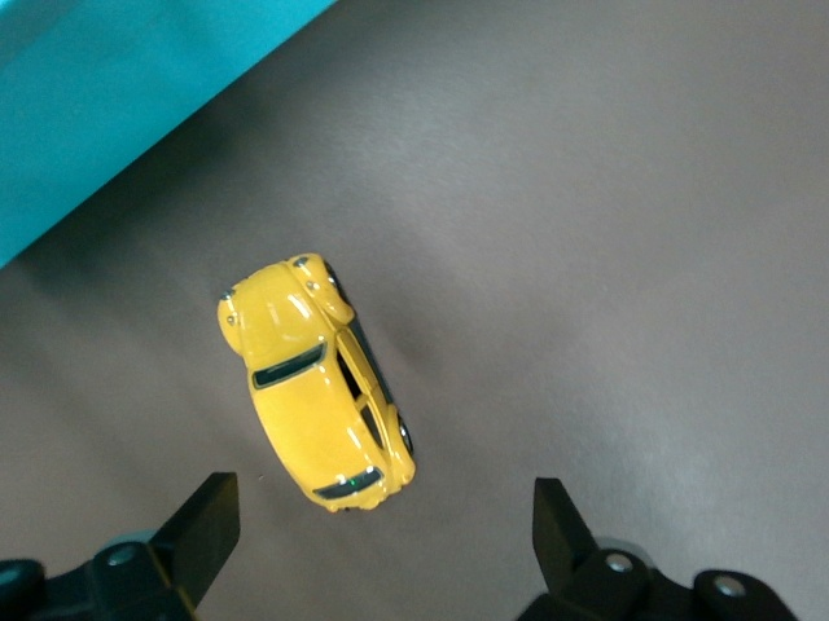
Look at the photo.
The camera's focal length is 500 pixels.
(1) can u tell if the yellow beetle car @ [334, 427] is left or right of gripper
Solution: Left
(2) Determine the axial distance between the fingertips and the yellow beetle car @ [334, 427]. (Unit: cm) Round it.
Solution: 2 cm
